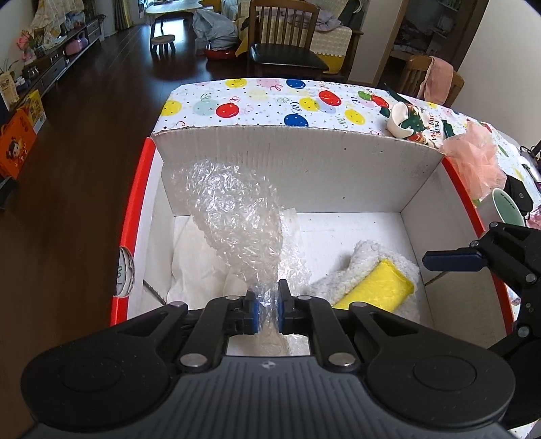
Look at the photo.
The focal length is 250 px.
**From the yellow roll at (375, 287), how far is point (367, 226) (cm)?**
~9.5 cm

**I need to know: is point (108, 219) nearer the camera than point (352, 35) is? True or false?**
true

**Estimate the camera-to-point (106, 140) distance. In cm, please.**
Roughly 128.1 cm.

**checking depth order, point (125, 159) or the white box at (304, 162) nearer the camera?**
The white box at (304, 162), I think.

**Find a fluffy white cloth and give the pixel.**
(378, 256)

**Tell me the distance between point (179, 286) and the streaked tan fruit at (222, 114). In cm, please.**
I'd need a view that shows the streaked tan fruit, and this one doesn't.

